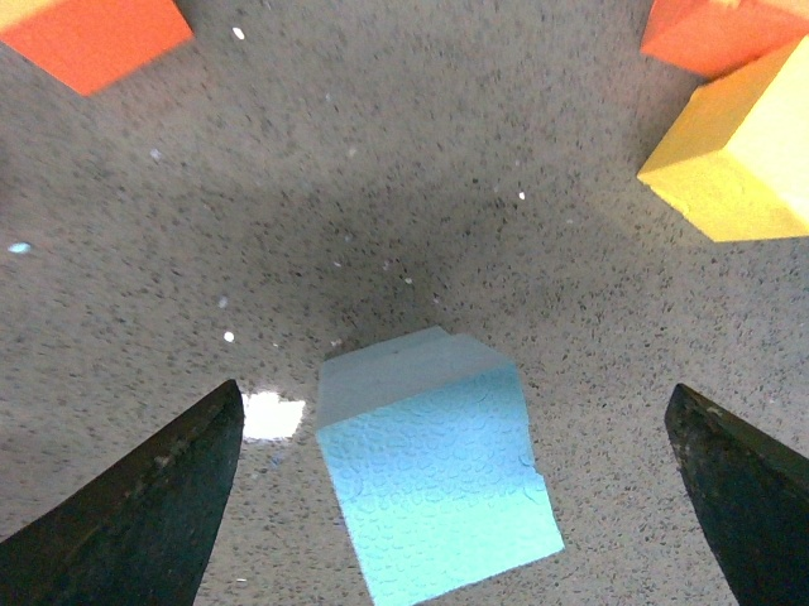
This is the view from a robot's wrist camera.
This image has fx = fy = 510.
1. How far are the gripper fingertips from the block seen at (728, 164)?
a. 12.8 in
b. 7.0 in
b. 7.0 in
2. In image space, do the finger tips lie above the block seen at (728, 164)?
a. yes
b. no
b. no
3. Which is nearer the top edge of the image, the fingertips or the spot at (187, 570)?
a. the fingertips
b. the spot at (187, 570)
a. the fingertips
